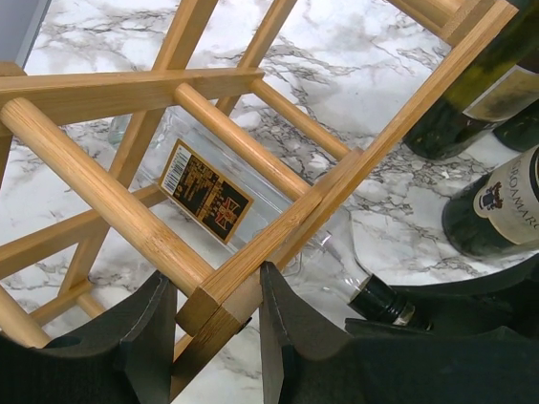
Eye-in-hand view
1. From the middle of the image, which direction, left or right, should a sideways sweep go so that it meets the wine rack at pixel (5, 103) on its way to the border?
left
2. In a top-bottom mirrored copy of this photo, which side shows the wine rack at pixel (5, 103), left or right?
left
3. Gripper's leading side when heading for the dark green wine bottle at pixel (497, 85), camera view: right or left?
right
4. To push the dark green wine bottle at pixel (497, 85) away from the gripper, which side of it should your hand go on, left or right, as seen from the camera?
left
